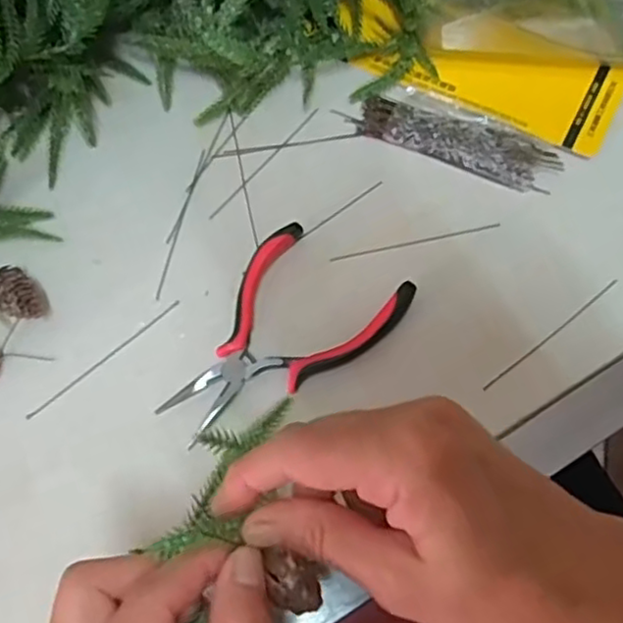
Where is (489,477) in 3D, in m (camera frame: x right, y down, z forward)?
(0.057, 0.053, 0.220)

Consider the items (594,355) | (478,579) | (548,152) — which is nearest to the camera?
(478,579)

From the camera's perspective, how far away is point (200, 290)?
38.6 centimetres

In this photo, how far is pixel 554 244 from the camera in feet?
1.28

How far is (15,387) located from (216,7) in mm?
241

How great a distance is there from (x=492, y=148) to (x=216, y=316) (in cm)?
19.0

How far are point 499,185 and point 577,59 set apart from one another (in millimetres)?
109

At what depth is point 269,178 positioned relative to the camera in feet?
1.35

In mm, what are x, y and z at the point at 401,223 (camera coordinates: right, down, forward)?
(53, -52, 400)

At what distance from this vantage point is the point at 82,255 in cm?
39.6

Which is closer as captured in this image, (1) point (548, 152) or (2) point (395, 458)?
(2) point (395, 458)

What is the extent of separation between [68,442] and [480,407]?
0.711ft

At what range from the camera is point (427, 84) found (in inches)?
16.90

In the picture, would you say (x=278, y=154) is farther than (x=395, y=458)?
Yes

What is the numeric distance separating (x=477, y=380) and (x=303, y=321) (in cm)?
9.9

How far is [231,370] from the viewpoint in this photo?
0.36m

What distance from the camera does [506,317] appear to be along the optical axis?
1.239 feet

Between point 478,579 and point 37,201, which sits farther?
point 37,201

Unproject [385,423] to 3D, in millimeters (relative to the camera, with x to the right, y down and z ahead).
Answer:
(24, 37, 226)

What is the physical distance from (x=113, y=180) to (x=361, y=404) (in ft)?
0.66

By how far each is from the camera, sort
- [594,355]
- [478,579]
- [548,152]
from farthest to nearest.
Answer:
1. [548,152]
2. [594,355]
3. [478,579]

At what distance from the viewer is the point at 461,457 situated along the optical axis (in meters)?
0.22

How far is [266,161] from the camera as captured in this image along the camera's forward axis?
41.5 centimetres
